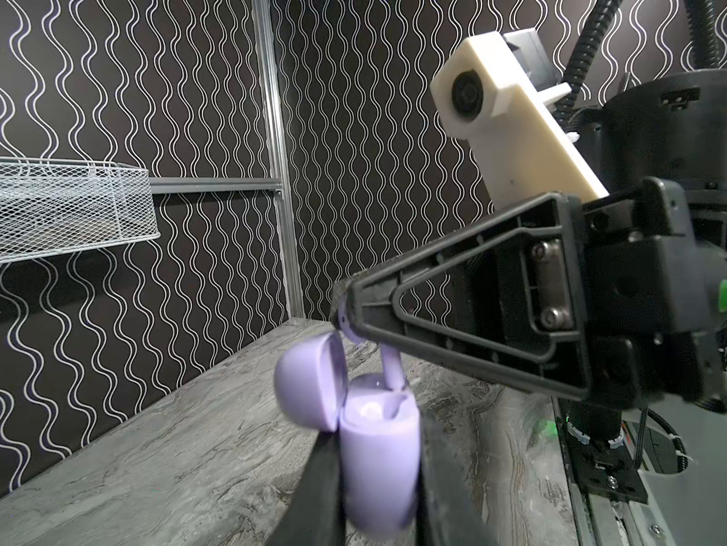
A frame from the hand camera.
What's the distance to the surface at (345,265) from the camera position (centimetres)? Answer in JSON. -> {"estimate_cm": 93.5}
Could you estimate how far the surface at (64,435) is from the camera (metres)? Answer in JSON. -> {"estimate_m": 0.558}
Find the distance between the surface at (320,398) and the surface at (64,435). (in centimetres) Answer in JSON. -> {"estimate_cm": 71.9}
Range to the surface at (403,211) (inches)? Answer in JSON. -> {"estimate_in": 31.5}
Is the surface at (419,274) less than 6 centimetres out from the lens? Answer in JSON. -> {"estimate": false}
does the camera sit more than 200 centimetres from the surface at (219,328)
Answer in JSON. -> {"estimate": false}
